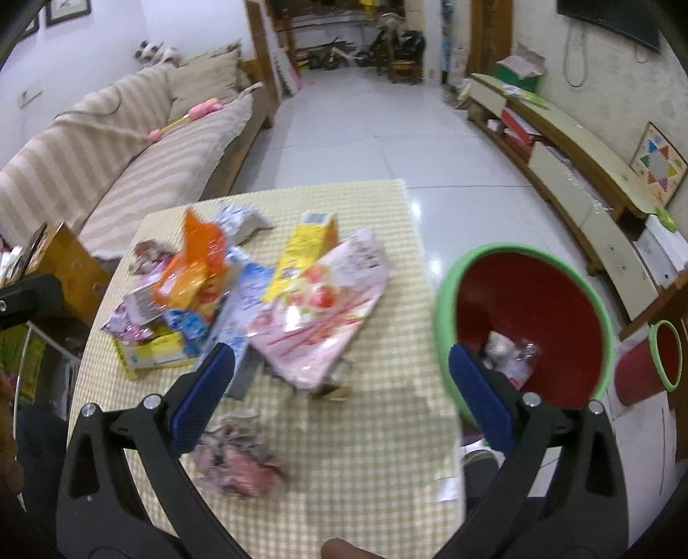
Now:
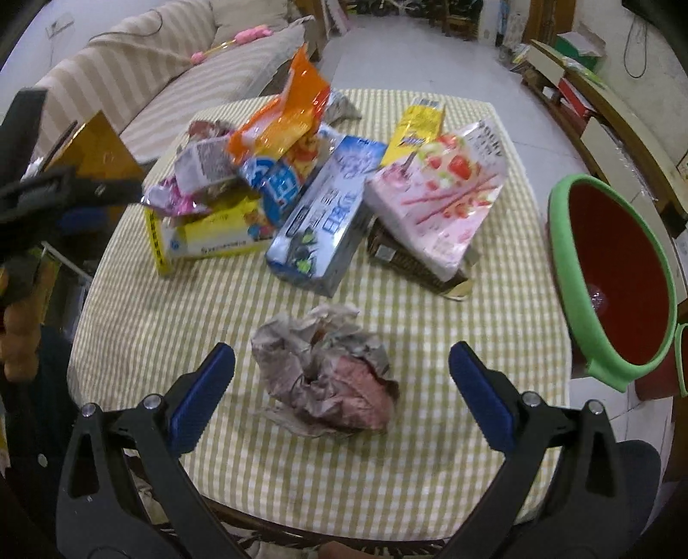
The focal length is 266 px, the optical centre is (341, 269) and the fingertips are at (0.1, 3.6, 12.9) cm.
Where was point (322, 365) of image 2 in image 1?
[225, 454]
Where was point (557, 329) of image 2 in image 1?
[443, 414]
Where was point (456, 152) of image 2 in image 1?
[320, 283]
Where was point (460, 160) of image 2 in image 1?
[323, 291]
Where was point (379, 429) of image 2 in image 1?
[260, 496]
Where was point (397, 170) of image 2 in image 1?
[264, 316]
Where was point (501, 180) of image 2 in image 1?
[378, 289]
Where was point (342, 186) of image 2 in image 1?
[240, 318]
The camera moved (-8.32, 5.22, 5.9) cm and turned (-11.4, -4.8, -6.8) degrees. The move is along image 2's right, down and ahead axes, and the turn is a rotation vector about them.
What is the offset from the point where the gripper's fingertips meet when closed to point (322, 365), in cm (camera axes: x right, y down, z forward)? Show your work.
Same point in image 1: (225, 454)
Lens distortion: too large to triangulate
Depth by eye ≈ 12.8 cm
Right of the camera ≈ -1.0 cm
Down from the camera ≈ 4.8 cm
Offset = (right, down, depth) - fingertips = (-1.0, 4.8, 12.8) - (0.1, 3.6, 12.9) = (-1.1, 1.2, -0.1) cm
Is that point where the fingertips would close? maybe
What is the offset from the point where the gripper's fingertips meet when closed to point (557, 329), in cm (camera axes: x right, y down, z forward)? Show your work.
Same point in image 1: (443, 414)
Lens distortion: too large to triangulate
Depth by eye ≈ 16.4 cm
Right of the camera ≈ 18.2 cm
Down from the camera ≈ 5.0 cm
Offset = (right, down, depth) - fingertips = (18.2, 5.0, 16.4) - (0.1, 3.6, 12.9) = (18.1, 1.4, 3.5) cm
Is that point where the fingertips would close? no
